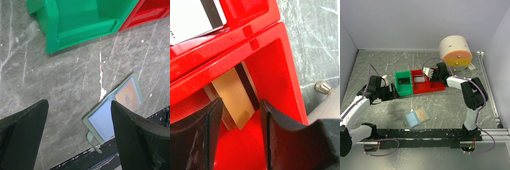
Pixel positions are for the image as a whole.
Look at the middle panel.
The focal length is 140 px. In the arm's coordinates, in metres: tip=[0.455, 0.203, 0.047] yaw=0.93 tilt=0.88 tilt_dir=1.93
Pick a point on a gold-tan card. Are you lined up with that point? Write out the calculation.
Gold-tan card: pixel (233, 95)
Going straight down, the gripper lands at: (233, 95)
Gap right in the image ≈ 0.001 m
Gap up in the image ≈ -0.001 m
Image right, in the arm's axes = (cos(yaw), sin(yaw)) = (cos(0.93), sin(0.93)) = (0.598, 0.802)
Image up, in the arm's axes = (-sin(yaw), cos(yaw)) = (-0.802, 0.598)
Move = gap right · image right + gap up · image up = 0.001 · (0.598, 0.802) + (-0.001) · (-0.802, 0.598) = (0.001, 0.000) m
Target = tip + move = (0.455, 0.203) + (0.001, 0.000) = (0.456, 0.203) m
Distance to move = √(0.001² + 0.000²) = 0.001 m
Lined up (within 0.02 m)? 0.001 < 0.02, so yes
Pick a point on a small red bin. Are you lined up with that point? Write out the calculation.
Small red bin: pixel (279, 64)
Going straight down, the gripper lands at: (233, 95)
Gap right in the image ≈ 0.020 m
Gap up in the image ≈ 0.039 m
Image right, in the arm's axes = (cos(yaw), sin(yaw)) = (cos(0.93), sin(0.93)) = (0.598, 0.802)
Image up, in the arm's axes = (-sin(yaw), cos(yaw)) = (-0.802, 0.598)
Move = gap right · image right + gap up · image up = 0.020 · (0.598, 0.802) + 0.039 · (-0.802, 0.598) = (-0.019, 0.039) m
Target = tip + move = (0.455, 0.203) + (-0.019, 0.039) = (0.436, 0.242) m
Distance to move = √((-0.019)² + 0.039²) = 0.043 m
Lined up (within 0.02 m)? 0.043 ≥ 0.02, so no
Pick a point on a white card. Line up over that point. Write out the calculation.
White card: pixel (187, 17)
Going straight down, the gripper lands at: (233, 95)
Gap right in the image ≈ -0.048 m
Gap up in the image ≈ 0.080 m
Image right, in the arm's axes = (cos(yaw), sin(yaw)) = (cos(0.93), sin(0.93)) = (0.598, 0.802)
Image up, in the arm's axes = (-sin(yaw), cos(yaw)) = (-0.802, 0.598)
Move = gap right · image right + gap up · image up = -0.048 · (0.598, 0.802) + 0.080 · (-0.802, 0.598) = (-0.093, 0.009) m
Target = tip + move = (0.455, 0.203) + (-0.093, 0.009) = (0.362, 0.212) m
Distance to move = √((-0.093)² + 0.009²) = 0.093 m
Lined up before the move (within 0.02 m)? 0.093 ≥ 0.02, so no
